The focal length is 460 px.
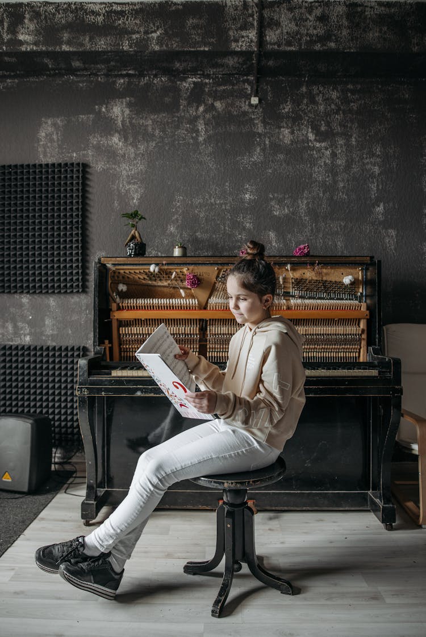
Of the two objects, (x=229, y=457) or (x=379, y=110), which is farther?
(x=379, y=110)

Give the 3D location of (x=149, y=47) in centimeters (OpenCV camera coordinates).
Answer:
(-49, -211, 360)

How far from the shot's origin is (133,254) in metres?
3.45

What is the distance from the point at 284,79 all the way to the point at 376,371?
2611 mm

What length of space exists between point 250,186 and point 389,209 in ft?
3.95

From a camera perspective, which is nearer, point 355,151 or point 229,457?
point 229,457

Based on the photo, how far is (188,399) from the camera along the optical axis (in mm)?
1845

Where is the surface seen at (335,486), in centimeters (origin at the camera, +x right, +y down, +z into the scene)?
(84, 116, 316)

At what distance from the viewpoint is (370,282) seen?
3283mm

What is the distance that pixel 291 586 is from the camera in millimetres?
2273

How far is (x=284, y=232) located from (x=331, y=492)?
2.10 metres

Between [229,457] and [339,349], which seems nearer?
[229,457]

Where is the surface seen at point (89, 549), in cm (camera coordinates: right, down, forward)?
(-58, 108, 215)

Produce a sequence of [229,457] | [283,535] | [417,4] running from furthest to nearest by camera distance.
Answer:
[417,4] → [283,535] → [229,457]

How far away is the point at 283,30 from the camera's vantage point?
3572 millimetres

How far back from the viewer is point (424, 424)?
2.94 m

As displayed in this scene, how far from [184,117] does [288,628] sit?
3.70 m

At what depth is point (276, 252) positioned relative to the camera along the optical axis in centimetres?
396

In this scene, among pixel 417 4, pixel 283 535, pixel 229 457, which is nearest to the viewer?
pixel 229 457

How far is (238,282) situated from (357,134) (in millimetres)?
2567

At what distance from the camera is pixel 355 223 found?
3.94 m

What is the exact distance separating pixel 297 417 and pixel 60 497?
2.17 m

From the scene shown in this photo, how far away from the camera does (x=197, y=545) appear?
2.76 metres
